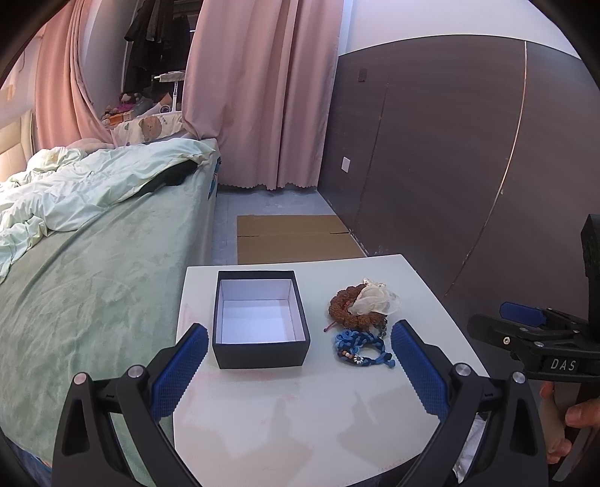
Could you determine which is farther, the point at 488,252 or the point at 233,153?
the point at 233,153

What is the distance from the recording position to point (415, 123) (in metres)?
0.766

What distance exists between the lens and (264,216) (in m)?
1.474

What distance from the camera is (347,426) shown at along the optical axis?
0.204 metres

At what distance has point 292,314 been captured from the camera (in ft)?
1.028

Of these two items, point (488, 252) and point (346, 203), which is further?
point (346, 203)

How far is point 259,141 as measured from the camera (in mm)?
1498

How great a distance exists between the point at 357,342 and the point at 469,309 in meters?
0.597

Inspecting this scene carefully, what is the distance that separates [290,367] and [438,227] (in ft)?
2.488

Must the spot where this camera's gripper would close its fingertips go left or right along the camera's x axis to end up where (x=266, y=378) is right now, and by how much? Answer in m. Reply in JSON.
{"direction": "left", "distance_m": 0.039}

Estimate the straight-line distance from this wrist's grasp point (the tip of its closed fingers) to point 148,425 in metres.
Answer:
0.100

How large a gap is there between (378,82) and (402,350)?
1.343 meters

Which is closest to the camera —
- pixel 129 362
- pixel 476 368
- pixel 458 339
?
pixel 129 362

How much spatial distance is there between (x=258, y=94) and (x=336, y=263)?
1.402m

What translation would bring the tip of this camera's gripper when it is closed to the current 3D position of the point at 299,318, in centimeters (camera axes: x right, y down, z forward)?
(0.0, 3.9, 13.9)

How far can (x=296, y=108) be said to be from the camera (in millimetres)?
1374

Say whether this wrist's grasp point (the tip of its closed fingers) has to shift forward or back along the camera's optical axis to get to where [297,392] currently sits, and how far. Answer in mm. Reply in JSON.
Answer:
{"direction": "forward", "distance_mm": 107}

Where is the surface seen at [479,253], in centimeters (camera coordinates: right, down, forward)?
(57.4, -1.3, 57.3)

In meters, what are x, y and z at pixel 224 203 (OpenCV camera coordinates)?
(-0.539, -0.385, 1.563)

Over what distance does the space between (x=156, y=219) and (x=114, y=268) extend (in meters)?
0.195

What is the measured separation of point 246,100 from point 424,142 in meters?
1.166

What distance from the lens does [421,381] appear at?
73mm

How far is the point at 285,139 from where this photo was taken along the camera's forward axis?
1.498m

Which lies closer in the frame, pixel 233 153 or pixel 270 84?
pixel 270 84

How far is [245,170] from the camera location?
5.231 feet

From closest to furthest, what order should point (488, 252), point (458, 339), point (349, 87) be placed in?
point (458, 339)
point (488, 252)
point (349, 87)

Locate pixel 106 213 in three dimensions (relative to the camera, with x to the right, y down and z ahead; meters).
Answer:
(-0.553, -0.124, 0.479)
